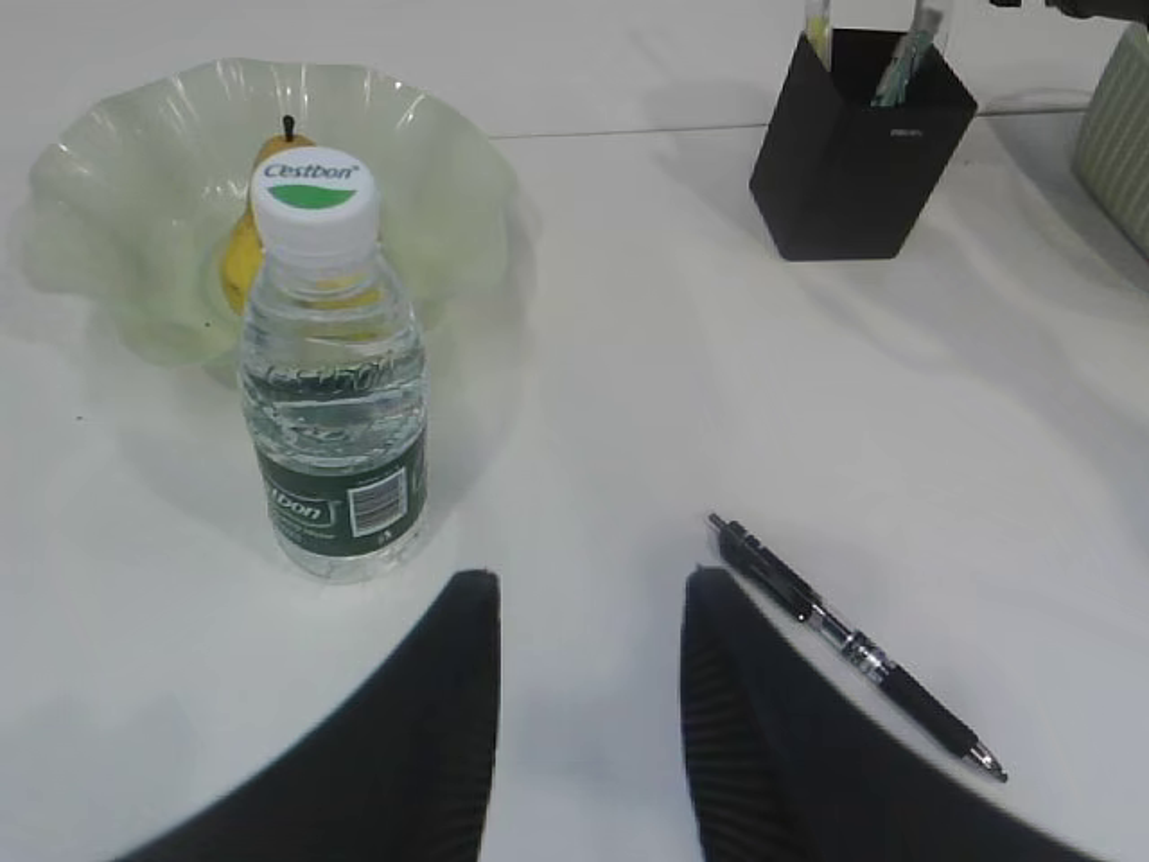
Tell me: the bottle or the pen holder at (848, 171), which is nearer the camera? the bottle
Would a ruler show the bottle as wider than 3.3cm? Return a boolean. true
